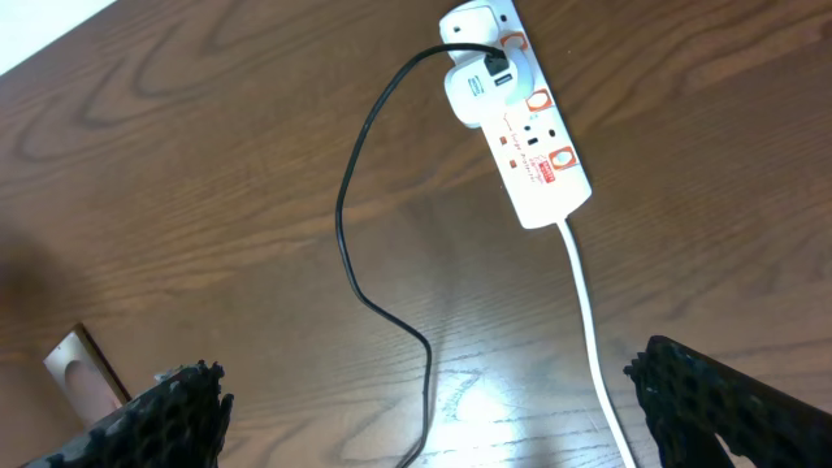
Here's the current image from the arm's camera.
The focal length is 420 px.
the socket at (528, 143) approach depth from the fingertips: 0.292 metres
the socket at (528, 143) lateral side relative to the gripper: right
